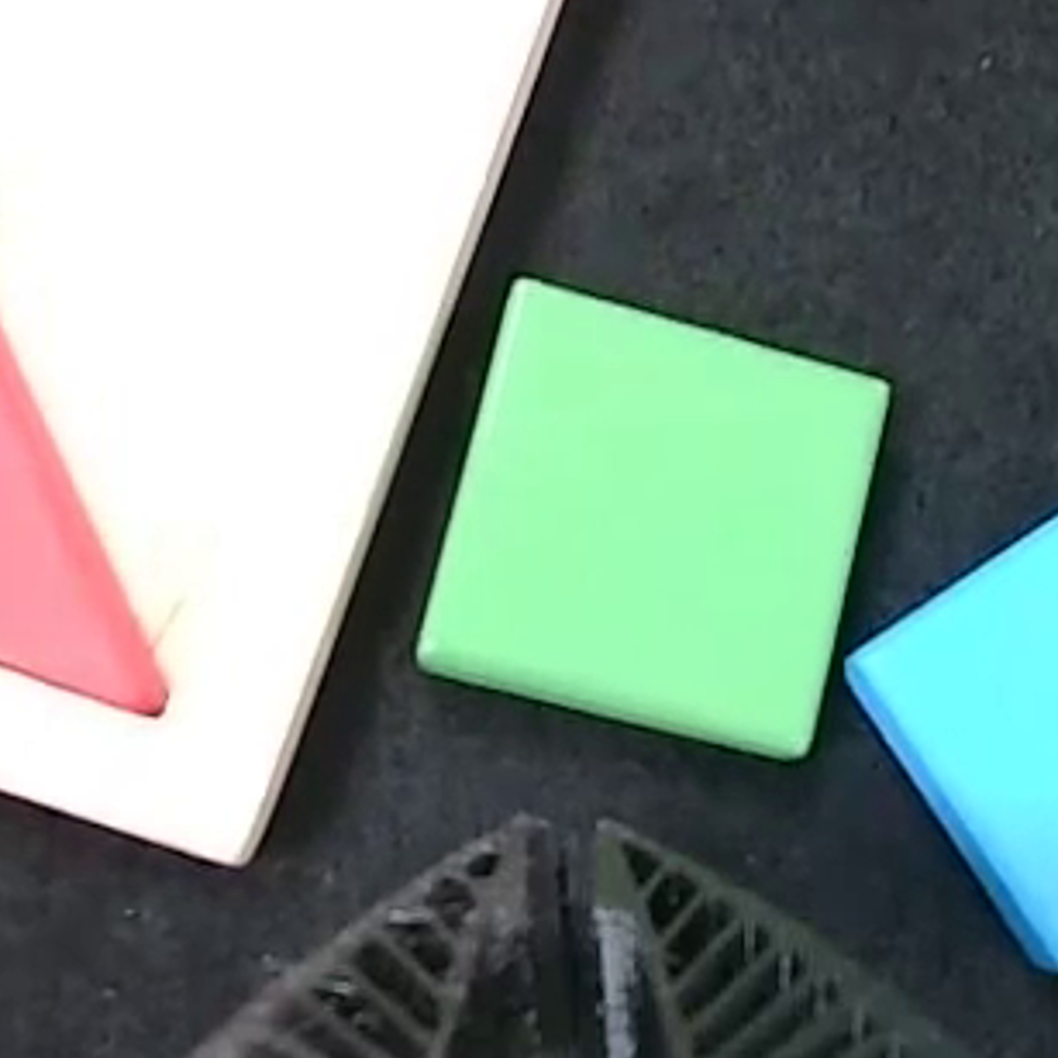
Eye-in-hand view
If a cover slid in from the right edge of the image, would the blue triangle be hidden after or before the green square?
before
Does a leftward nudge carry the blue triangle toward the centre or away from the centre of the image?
toward the centre
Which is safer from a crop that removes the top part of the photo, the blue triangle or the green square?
the blue triangle
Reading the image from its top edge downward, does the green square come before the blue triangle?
yes
